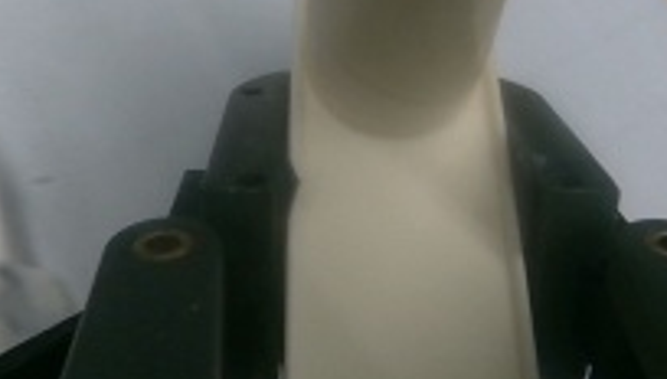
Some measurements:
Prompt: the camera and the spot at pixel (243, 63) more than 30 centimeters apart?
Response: no

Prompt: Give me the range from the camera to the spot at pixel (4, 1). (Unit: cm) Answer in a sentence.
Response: The distance between the lens and the spot at pixel (4, 1) is 15.9 centimeters.

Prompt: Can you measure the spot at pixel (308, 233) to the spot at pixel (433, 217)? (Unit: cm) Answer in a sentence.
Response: The spot at pixel (308, 233) and the spot at pixel (433, 217) are 1.5 centimeters apart.

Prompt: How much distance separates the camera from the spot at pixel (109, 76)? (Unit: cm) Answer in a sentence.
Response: Seen from the camera, the spot at pixel (109, 76) lies at a depth of 16.2 centimeters.

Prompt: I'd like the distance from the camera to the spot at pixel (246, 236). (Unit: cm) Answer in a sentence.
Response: The spot at pixel (246, 236) lies at roughly 8.1 centimeters from the camera.

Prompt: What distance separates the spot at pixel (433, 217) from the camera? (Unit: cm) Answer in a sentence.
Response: The spot at pixel (433, 217) is at a depth of 8.7 centimeters.

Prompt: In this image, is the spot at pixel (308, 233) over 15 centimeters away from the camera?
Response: no

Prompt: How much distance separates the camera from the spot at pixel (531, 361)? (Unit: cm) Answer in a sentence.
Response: From the lens, the spot at pixel (531, 361) is about 7.9 centimeters away.

